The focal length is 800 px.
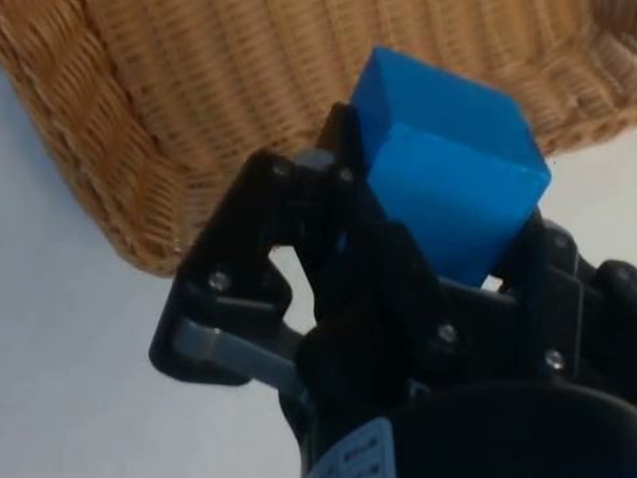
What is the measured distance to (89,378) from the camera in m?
0.50

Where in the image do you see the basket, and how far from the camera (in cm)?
(110, 151), 39.1 cm

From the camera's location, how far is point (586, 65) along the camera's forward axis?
16.26 inches

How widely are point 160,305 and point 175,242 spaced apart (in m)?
0.09

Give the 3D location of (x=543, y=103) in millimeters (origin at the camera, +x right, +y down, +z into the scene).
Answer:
(112, -67, 406)

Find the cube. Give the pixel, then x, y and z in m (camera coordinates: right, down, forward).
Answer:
[445, 184], at (0.031, -0.013, 0.197)

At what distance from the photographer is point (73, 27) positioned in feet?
1.25

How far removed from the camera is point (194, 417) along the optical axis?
52.4 centimetres

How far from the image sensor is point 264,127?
1.387ft

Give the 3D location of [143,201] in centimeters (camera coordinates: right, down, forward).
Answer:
(-8.7, -1.8, 40.4)

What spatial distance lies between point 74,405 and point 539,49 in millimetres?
347

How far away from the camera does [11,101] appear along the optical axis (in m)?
0.42

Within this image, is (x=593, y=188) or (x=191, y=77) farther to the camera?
(x=593, y=188)

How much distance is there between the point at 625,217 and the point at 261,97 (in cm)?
23.6

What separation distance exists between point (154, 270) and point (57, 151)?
74 millimetres

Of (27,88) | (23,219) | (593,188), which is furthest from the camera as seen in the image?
(593,188)

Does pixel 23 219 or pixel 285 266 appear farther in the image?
pixel 285 266

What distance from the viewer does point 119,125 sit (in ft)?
1.31

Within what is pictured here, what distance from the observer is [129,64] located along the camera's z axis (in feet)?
1.31
